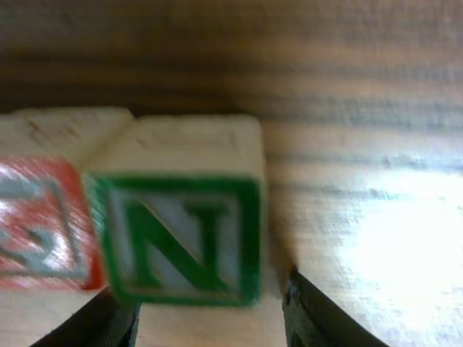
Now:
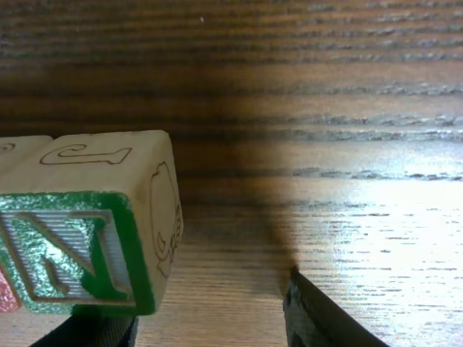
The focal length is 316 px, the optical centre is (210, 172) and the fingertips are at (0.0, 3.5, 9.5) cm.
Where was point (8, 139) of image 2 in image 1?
[81, 110]
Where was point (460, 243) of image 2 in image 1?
out of view
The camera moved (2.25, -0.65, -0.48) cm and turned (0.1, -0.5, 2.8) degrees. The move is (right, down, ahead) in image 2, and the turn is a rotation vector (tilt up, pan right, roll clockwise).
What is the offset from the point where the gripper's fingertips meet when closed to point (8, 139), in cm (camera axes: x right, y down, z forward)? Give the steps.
Match in image 1: (81, 110)
Lens distortion: small
Corrected for the turn = (81, 110) rotated by (-0.1, 0.5, -2.8) degrees = (81, 117)
Parallax in x = 81 − 8 = 73 px
Pixels from centre = 81 − 210 = -129 px
Depth = (focal length × move right − pixels from centre × move ahead) / parallax = (316 × 2.25 − (-129) × (-0.48)) / 73 = (711 − 61.92) / 73 = 649.08 / 73 = 8.9 cm
Right of the camera = (x − centre x) × depth / focal length = (8 − 210) × 8.9 / 316 = -5.7 cm
Down from the camera = (y − centre y) × depth / focal length = (139 − 172) × 8.9 / 316 = -0.9 cm
Offset = (right, down, depth) − fingertips = (-5.7, -0.9, 8.9) − (0.0, 3.5, 9.5) = (-5.7, -4.4, -0.6) cm
If I closed now, would that point be between the fingertips? no
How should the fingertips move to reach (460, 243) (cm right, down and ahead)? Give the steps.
Match in image 1: out of view, so can't triangulate
Estimated depth ≈ 8.6 cm
Right of the camera ≈ 6.9 cm
Down from the camera ≈ 2.0 cm
Offset = (right, down, depth) − fingertips = (6.9, 2.0, 8.6) − (0.0, 3.5, 9.5) = (6.9, -1.5, -0.9) cm
If I closed now, would that point be between the fingertips? no
